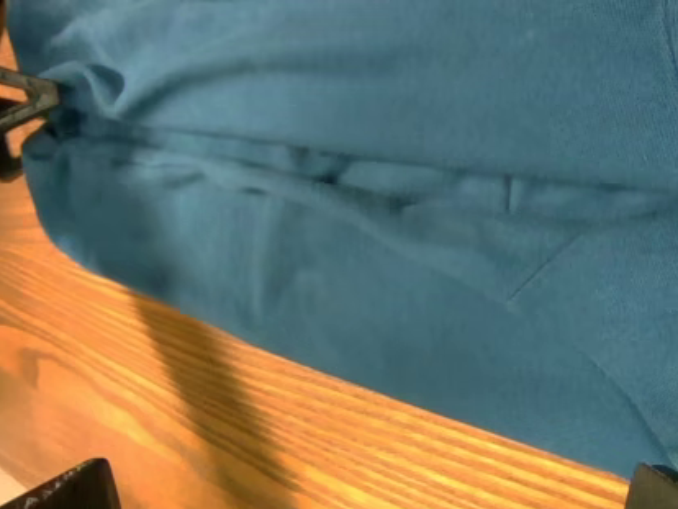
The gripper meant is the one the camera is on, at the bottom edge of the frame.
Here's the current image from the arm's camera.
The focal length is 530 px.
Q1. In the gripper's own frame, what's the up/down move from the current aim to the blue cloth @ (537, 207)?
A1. Up 0.017 metres

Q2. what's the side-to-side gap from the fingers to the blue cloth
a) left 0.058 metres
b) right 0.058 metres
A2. b) right 0.058 metres

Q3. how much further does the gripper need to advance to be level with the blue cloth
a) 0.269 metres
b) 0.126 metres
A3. b) 0.126 metres

